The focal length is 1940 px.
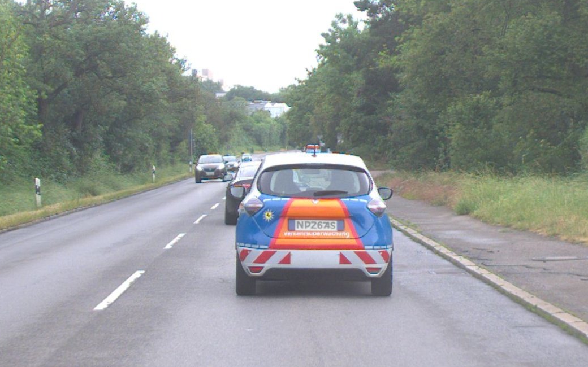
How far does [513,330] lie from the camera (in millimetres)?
16893

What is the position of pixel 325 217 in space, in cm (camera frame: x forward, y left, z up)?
(1986, -32, -35)

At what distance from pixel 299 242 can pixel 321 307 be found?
2.71ft

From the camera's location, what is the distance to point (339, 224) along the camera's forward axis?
19.9 metres

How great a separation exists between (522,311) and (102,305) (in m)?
4.22

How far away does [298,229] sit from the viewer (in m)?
19.9

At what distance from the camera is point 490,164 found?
55347mm

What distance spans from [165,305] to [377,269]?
2223 millimetres

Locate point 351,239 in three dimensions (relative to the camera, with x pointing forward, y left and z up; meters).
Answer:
(19.78, -0.58, -0.57)

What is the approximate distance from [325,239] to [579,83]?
32134mm

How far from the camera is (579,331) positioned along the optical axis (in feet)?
54.8

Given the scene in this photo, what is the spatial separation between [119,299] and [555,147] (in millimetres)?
39053

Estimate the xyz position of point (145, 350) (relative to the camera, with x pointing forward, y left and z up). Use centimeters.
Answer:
(1504, 115, -129)

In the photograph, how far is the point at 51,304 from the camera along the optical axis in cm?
1989

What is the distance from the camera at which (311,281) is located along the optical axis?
19836 millimetres

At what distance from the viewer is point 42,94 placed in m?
71.2

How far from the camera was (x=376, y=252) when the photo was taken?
19775 millimetres

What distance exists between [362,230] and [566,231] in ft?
43.6
